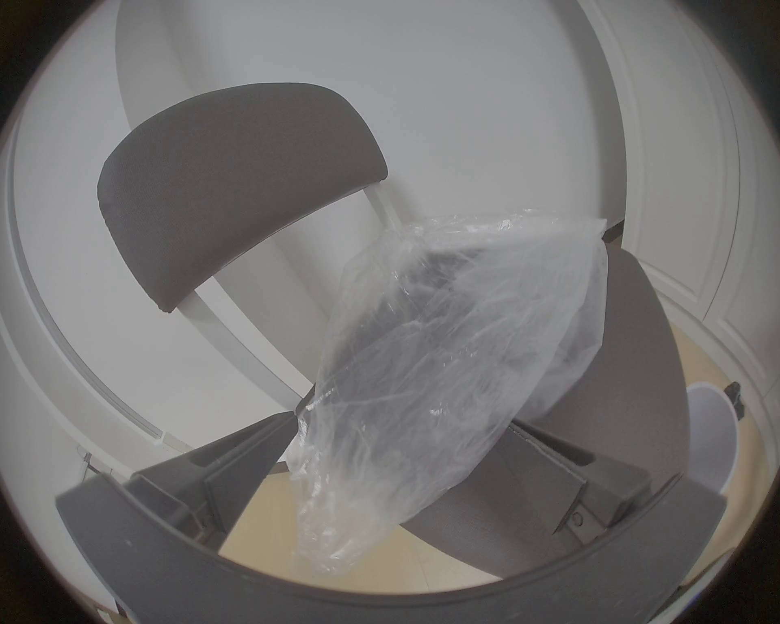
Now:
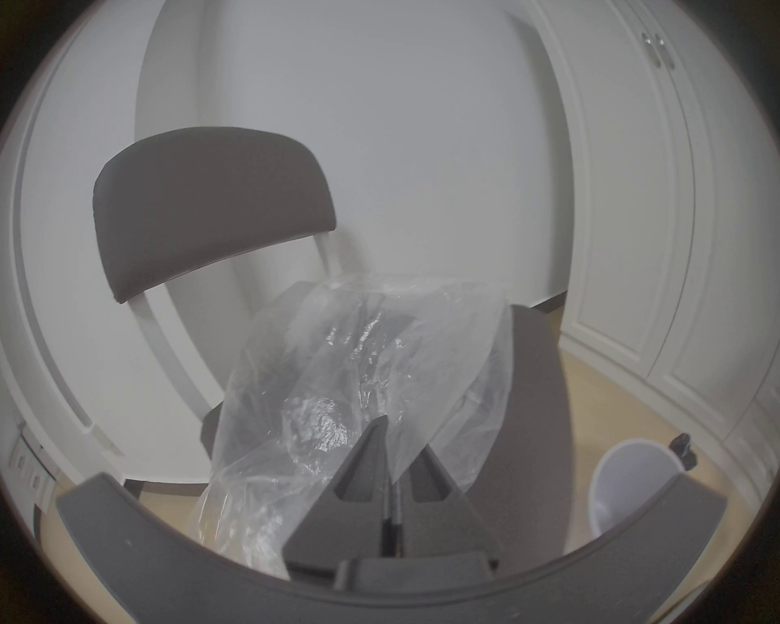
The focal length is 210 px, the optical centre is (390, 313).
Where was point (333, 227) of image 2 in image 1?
[385, 175]
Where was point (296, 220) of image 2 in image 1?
[348, 172]
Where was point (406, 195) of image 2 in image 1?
[447, 131]
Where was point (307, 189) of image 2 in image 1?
[350, 136]
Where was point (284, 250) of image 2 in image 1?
[327, 212]
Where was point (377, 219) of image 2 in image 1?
[421, 162]
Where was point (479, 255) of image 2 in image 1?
[530, 189]
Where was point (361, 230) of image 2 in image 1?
[406, 176]
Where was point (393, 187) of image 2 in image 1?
[432, 124]
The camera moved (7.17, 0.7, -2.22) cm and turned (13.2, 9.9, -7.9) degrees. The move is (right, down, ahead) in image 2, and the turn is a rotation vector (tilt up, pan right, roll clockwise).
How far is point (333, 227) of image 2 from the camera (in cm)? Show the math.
In image 1: (385, 175)
Lens distortion: too large to triangulate
Estimated depth ≈ 40.0 cm
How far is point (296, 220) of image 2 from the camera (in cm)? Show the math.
In image 1: (348, 172)
Lens distortion: too large to triangulate
Estimated depth ≈ 31.7 cm
